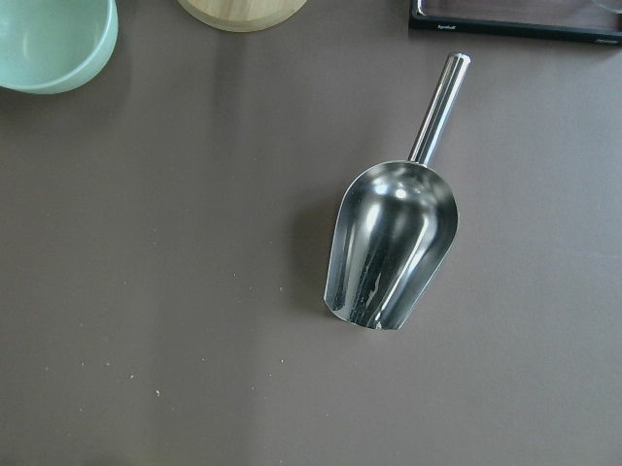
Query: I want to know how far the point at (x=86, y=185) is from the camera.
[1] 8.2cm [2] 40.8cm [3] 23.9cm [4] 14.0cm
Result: [2]
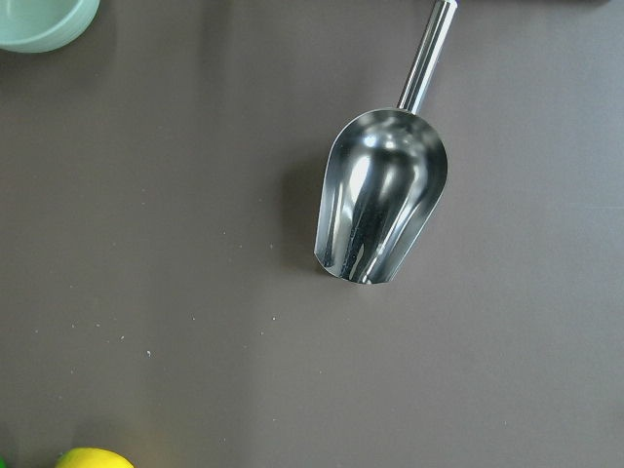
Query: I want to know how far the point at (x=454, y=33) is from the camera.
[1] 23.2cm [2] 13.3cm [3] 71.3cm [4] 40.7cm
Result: [4]
